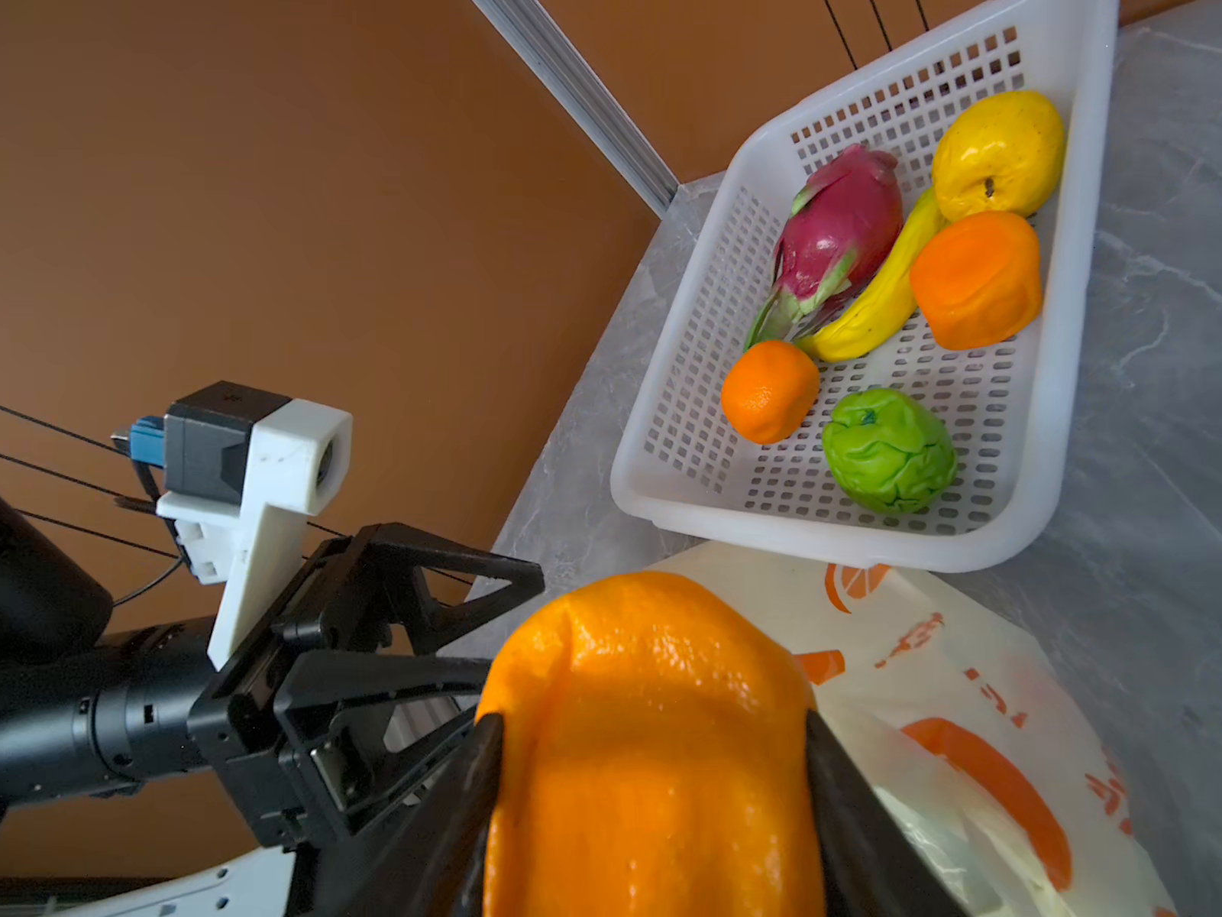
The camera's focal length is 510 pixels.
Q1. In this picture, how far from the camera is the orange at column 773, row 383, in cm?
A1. 36.5 centimeters

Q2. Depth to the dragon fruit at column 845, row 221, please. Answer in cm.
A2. 37.3 centimeters

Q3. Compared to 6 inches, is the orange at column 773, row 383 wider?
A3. Nope

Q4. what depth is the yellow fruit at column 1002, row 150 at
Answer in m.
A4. 0.317 meters

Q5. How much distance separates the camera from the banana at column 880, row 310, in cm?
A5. 36.8 centimeters

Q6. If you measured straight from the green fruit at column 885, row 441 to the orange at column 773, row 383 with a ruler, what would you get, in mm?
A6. 100 millimeters

